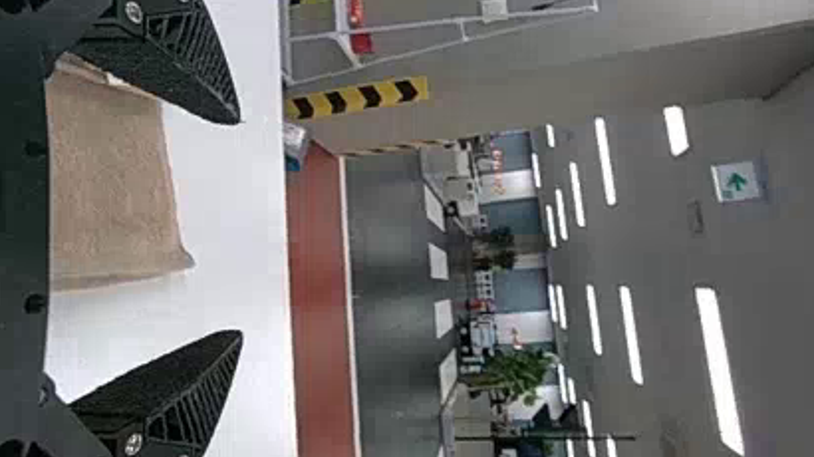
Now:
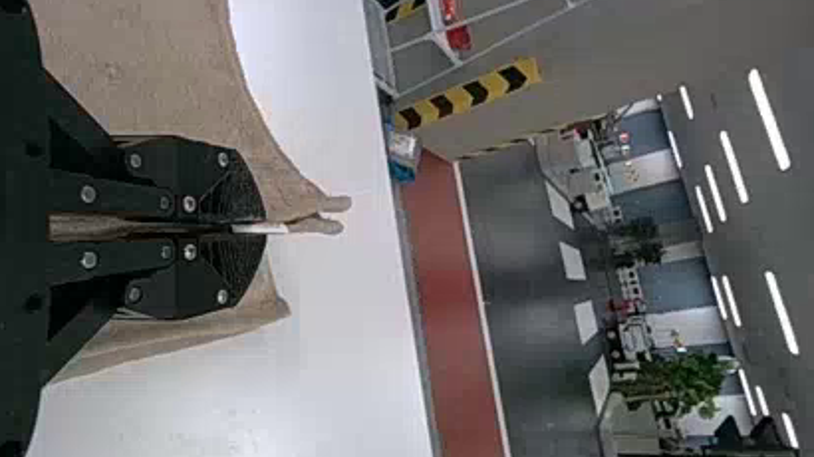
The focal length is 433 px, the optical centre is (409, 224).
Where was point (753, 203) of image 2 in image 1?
[587, 228]
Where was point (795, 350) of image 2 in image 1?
[599, 351]
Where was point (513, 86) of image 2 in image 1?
[404, 97]
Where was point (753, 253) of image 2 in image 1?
[582, 269]
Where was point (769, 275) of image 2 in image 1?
[589, 288]
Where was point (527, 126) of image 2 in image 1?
[413, 135]
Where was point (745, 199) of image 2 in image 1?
[582, 223]
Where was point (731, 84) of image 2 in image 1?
[583, 125]
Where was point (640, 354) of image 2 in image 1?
[485, 350]
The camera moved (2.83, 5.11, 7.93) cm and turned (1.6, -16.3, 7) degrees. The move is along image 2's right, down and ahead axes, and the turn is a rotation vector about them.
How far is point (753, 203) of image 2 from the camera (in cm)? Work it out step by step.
Same point in image 1: (587, 228)
Lens distortion: small
With the camera's turn undone = (587, 228) rotated by (-1.6, 16.3, -7) degrees = (755, 208)
Parallax in y = 208 - 203 = 5 px, too small to triangulate
Depth by eye ≈ 646.1 cm
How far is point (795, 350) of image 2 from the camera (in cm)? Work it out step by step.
Same point in image 1: (599, 351)
Lens distortion: small
With the camera's turn undone = (599, 351) rotated by (-1.6, 16.3, -7) degrees = (794, 354)
Parallax in y = 354 - 350 = 4 px, too small to triangulate
Depth by eye ≈ 631.9 cm
